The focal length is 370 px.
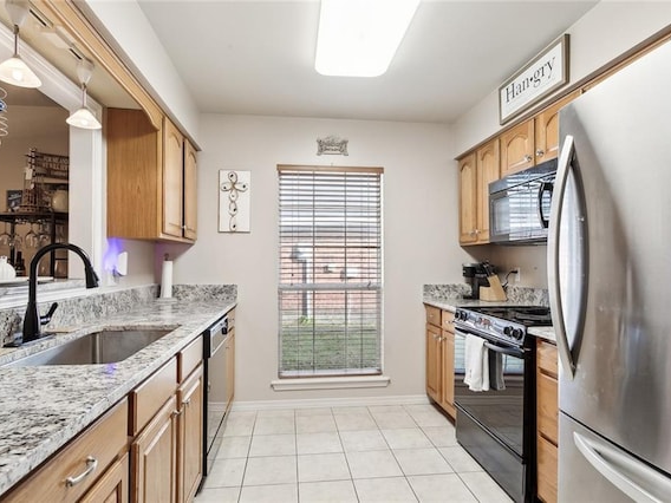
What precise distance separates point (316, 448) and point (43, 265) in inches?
78.7

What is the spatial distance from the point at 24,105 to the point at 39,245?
77 cm

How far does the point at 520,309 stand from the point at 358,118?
6.74 ft

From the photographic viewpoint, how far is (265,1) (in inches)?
71.6

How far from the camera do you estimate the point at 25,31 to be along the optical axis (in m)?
1.44

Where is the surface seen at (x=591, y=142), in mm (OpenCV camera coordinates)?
(817, -349, 1194)

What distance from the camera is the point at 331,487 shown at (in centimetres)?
203

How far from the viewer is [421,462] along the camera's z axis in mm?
2306

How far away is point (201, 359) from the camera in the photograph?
1949 mm

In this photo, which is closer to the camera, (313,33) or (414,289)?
(313,33)

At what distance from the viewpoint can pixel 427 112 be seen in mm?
3199

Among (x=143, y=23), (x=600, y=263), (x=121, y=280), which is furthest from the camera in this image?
(x=121, y=280)

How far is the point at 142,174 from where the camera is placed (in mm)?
2276

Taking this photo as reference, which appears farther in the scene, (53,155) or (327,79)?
(327,79)

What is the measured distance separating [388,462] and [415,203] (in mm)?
2111

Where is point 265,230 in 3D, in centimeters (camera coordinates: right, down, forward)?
(-62, -18, 322)

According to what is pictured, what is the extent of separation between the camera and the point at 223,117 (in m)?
3.20

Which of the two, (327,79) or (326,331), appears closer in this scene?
(327,79)

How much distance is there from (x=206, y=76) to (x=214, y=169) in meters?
0.84

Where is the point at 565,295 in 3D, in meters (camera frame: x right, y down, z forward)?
(0.79, 0.15, 1.28)

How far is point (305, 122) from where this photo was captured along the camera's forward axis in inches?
129

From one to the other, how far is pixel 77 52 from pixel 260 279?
6.63 feet

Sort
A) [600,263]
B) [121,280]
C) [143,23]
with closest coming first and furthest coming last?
[600,263] < [143,23] < [121,280]
